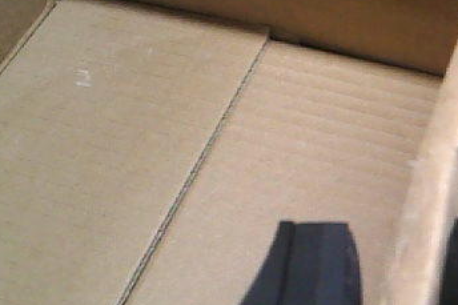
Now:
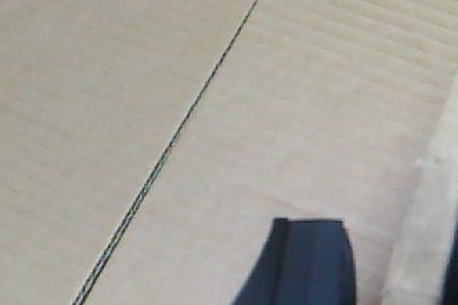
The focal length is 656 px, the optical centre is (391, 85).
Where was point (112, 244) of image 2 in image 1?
[136, 280]
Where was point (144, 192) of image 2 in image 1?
[160, 238]
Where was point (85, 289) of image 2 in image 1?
out of view
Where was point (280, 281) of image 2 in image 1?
on the gripper
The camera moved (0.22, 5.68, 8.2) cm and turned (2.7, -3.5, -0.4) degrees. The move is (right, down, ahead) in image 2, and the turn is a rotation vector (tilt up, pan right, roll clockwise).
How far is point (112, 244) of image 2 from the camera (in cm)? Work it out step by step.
Same point in image 1: (136, 280)
Lens distortion: small
Corrected for the turn = (136, 280) rotated by (-2.7, 3.5, 0.4) degrees = (176, 308)
Disparity in x = 176 - 112 = 64 px
Pixels from centre = 176 - 391 = -215 px
Depth = (focal length * move right - pixels from centre * move ahead) / disparity = (656 * 0.22 - (-215) * 8.2) / 64 = (144.32 - (-1763)) / 64 = 1907.32 / 64 = 29.8 cm
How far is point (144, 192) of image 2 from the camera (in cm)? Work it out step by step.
Same point in image 1: (160, 238)
Lens distortion: small
Corrected for the turn = (160, 238) rotated by (-2.7, 3.5, 0.4) degrees = (201, 266)
Disparity in y = 266 - 192 = 74 px
Pixels from centre = 266 - 85 = 181 px
Depth = (focal length * move down - pixels from centre * move ahead) / disparity = (656 * 5.68 - 181 * 8.2) / 74 = (3726.08 - 1484.2) / 74 = 2241.88 / 74 = 30.3 cm
